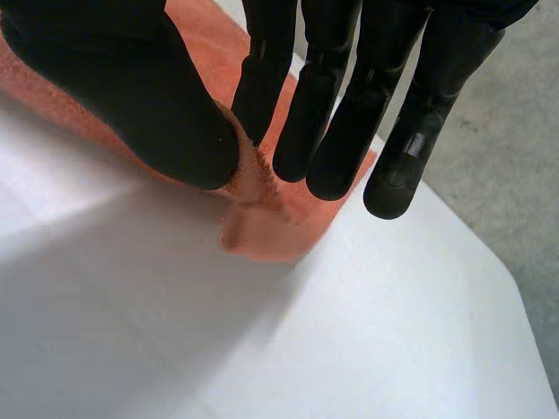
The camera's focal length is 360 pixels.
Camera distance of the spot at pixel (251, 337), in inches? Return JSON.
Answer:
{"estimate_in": 6.5}
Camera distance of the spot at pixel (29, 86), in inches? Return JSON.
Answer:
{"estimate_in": 6.6}
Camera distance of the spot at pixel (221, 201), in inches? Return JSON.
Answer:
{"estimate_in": 8.4}
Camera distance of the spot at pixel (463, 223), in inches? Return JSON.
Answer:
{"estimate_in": 22.7}
